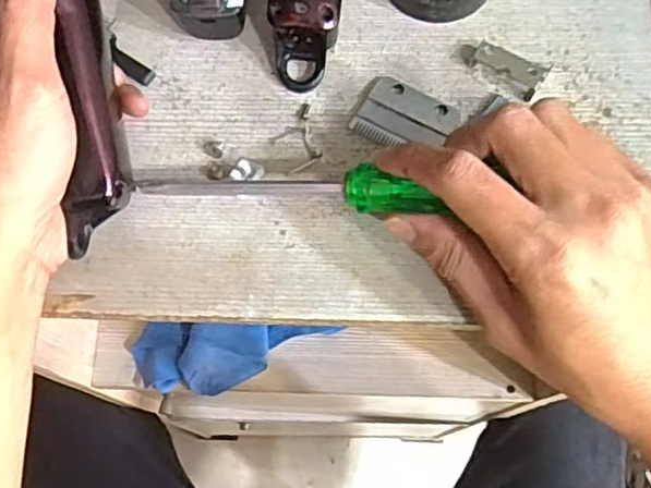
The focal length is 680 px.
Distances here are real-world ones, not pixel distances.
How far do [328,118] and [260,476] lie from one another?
918 millimetres

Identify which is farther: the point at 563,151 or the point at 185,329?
the point at 185,329

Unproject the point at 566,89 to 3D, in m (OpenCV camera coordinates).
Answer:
(0.121, -0.078, 0.344)

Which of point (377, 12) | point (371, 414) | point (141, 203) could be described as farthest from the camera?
point (371, 414)

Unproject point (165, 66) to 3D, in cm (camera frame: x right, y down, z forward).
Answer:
(-8.4, -9.3, 35.1)

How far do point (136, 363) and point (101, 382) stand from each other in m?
0.034

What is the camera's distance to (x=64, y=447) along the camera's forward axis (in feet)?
2.095

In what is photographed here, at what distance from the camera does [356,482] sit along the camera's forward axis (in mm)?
1122

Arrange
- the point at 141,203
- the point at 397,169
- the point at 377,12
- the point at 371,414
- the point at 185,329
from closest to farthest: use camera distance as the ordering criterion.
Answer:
1. the point at 397,169
2. the point at 141,203
3. the point at 377,12
4. the point at 185,329
5. the point at 371,414

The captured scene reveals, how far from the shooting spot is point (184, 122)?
0.342 m

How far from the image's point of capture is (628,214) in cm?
25.0

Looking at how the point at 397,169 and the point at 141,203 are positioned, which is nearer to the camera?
the point at 397,169

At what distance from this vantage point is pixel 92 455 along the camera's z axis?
2.088 ft

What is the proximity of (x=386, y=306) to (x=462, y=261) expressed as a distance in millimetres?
43

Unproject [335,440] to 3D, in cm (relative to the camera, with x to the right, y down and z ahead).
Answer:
(1.6, 33.6, 115.3)

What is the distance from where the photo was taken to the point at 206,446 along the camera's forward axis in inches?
44.37

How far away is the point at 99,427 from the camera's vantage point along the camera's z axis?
0.647 meters

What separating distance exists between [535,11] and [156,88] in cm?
20.3

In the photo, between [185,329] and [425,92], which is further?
[185,329]

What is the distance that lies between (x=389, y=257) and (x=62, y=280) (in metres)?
0.155

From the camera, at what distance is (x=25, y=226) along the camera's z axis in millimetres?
264

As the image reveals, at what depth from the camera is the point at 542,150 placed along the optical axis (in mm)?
261
